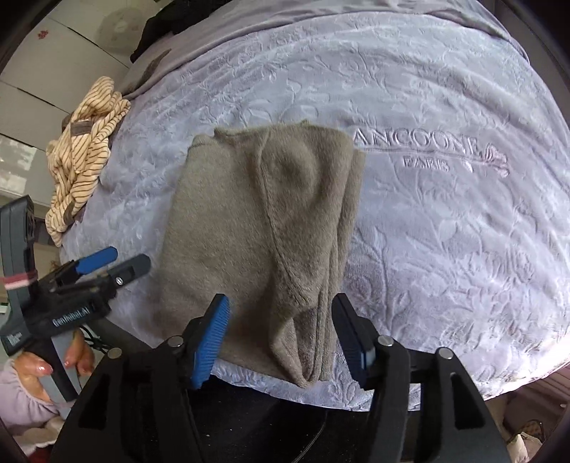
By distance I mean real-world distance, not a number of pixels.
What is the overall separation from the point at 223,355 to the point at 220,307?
108 mm

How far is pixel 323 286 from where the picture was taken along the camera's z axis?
0.17m

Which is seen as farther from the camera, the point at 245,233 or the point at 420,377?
the point at 245,233

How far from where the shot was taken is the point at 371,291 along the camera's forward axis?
6.83 inches

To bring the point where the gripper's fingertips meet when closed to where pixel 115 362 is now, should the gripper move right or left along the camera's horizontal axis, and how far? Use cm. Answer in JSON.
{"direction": "left", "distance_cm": 6.3}

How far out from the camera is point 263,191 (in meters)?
0.20

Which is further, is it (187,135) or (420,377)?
(187,135)

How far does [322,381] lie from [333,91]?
1.162 ft

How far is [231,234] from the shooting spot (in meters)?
0.21

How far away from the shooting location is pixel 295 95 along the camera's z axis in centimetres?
26.1

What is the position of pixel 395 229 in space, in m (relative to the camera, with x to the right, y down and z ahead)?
(0.105, -0.012, 0.180)

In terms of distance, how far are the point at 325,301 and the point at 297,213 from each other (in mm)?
75

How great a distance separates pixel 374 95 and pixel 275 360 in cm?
32.5

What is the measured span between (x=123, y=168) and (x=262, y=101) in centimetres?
37.6

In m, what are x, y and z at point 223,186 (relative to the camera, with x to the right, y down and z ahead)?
(-0.063, -0.064, 0.236)

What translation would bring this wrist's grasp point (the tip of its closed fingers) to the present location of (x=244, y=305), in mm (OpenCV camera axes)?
(-33, 19, 61)

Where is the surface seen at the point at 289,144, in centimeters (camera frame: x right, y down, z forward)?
(0.9, -9.5, 19.5)

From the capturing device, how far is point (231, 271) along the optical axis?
20.3 centimetres

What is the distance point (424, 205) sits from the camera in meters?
0.18

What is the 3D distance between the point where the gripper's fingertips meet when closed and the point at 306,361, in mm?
70

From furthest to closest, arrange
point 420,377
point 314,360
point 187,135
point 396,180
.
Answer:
1. point 187,135
2. point 396,180
3. point 314,360
4. point 420,377

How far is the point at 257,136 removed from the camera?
225 mm

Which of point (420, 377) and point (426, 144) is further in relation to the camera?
point (426, 144)

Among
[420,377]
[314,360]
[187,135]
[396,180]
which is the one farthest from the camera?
[187,135]

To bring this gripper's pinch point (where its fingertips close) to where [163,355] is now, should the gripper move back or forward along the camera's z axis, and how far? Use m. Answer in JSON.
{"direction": "back", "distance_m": 0.064}

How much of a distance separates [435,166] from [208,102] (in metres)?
0.39

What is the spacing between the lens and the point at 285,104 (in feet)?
0.87
